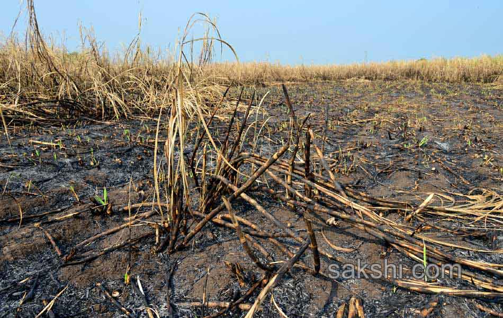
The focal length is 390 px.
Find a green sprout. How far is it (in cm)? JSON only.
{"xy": [424, 259], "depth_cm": 205.1}
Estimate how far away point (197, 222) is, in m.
2.714
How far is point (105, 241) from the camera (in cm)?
255.9
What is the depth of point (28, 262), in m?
2.338
